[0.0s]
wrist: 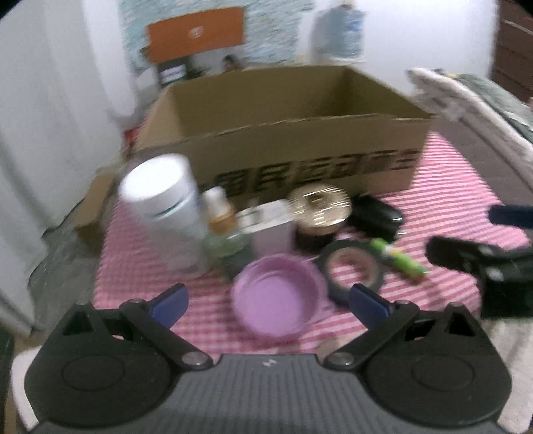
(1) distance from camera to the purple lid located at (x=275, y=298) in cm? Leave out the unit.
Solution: 20
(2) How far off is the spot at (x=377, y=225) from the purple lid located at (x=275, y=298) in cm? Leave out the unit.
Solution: 13
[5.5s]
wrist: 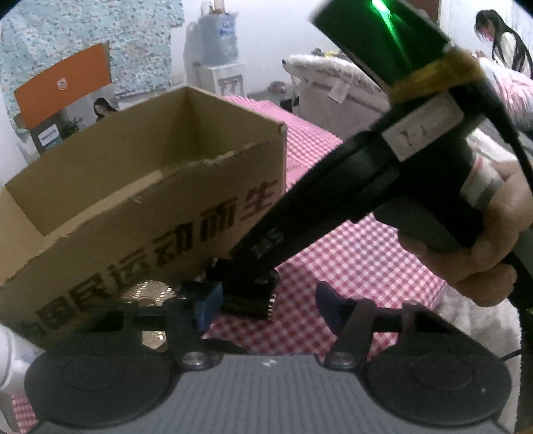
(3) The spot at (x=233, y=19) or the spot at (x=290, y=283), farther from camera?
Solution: spot at (x=233, y=19)
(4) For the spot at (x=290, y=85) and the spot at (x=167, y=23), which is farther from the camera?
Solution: spot at (x=290, y=85)
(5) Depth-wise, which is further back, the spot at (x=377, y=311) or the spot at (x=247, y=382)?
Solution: spot at (x=377, y=311)
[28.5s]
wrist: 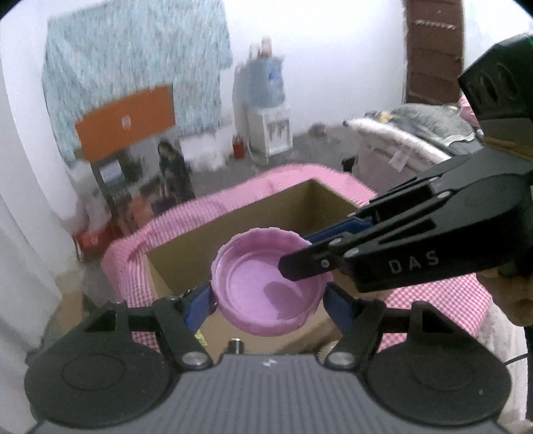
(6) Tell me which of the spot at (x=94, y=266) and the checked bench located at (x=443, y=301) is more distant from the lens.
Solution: spot at (x=94, y=266)
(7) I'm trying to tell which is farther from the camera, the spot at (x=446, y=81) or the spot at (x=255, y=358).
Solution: spot at (x=446, y=81)
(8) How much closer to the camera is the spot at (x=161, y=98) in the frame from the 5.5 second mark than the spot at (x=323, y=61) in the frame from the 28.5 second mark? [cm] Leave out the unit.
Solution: 150
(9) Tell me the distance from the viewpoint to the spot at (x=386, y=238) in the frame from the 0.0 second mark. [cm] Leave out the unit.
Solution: 24
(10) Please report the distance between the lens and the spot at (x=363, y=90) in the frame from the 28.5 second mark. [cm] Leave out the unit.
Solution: 213
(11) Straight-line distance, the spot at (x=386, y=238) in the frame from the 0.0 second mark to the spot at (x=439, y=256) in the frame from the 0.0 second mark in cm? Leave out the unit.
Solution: 8
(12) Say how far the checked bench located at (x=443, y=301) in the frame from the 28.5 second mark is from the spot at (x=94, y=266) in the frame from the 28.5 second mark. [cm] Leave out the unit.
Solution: 146
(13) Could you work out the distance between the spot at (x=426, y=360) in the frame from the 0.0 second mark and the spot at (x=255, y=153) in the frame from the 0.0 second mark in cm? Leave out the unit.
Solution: 19
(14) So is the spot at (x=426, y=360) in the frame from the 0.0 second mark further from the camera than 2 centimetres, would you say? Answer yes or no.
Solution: yes
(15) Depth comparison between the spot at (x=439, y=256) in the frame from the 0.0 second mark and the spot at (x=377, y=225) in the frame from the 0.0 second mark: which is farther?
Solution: spot at (x=377, y=225) in the frame from the 0.0 second mark
